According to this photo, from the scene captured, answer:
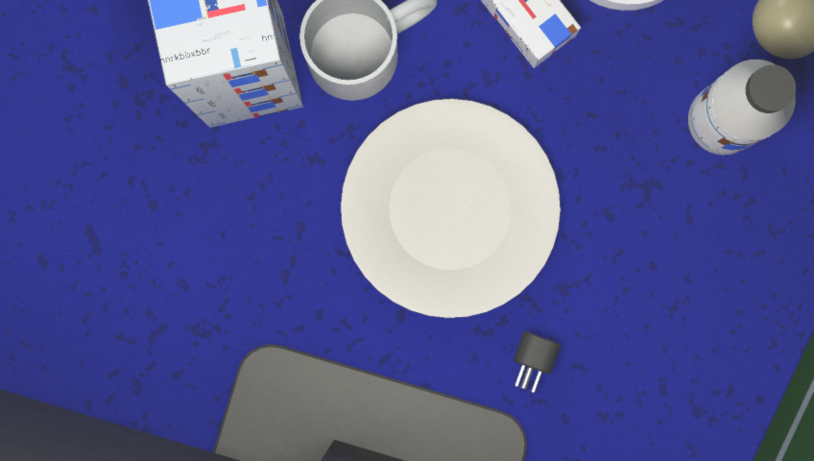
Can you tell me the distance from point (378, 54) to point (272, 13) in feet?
0.643

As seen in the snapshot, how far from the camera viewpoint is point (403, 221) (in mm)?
1215

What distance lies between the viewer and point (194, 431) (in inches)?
47.67

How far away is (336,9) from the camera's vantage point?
1.197 meters

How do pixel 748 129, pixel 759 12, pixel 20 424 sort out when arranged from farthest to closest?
pixel 759 12 > pixel 748 129 > pixel 20 424

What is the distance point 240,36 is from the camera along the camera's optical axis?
3.296 ft

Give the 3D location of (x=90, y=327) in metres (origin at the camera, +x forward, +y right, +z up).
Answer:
(1.215, -0.234, -0.071)

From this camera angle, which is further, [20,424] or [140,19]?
[140,19]

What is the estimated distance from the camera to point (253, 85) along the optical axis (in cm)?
108.0

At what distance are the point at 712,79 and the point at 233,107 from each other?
0.358 metres

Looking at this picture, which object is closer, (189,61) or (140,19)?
(189,61)

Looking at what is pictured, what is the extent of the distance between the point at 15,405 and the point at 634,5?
52.5cm

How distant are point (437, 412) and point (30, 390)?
30.1 cm

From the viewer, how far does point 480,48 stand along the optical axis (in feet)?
4.024

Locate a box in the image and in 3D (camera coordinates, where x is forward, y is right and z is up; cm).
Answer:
[227,58], at (100.4, -11.0, 10.5)

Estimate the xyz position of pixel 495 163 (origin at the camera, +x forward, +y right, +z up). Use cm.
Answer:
(121.6, 6.6, 4.9)

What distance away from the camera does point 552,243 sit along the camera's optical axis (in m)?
1.203

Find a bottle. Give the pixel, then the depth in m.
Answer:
(742, 107), 1.085 m

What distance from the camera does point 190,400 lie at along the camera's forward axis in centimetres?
121.2
